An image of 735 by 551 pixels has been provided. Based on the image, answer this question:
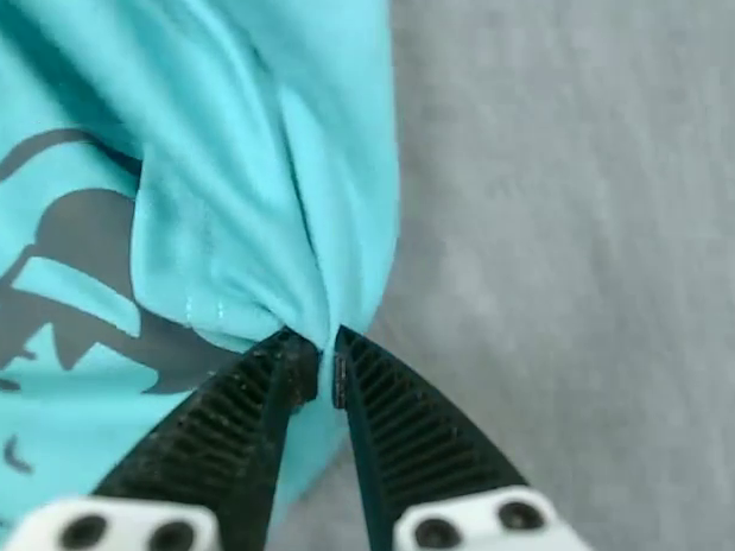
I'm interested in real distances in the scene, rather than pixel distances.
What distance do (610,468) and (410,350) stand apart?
84 mm

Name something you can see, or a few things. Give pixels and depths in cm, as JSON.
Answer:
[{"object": "teal shirt", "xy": [270, 204], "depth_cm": 14.3}]

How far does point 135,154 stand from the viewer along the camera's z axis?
0.15 meters

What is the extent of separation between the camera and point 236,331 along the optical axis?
147 millimetres

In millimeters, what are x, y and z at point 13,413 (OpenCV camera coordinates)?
(-97, 38, 146)

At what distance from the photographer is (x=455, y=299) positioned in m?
0.17

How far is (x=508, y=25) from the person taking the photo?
170mm

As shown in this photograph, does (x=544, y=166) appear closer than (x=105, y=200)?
No

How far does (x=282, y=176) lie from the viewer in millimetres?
143

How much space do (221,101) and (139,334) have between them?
0.07 meters

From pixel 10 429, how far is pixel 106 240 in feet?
0.19

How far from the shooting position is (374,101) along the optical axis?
0.467ft

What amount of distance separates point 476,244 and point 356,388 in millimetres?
82

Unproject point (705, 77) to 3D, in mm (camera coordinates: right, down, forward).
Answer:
(114, -67, 184)

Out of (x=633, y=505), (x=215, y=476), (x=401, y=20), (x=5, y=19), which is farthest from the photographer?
(x=633, y=505)

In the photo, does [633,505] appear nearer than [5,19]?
No

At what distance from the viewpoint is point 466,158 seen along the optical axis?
172 mm

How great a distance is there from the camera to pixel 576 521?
19.0 cm
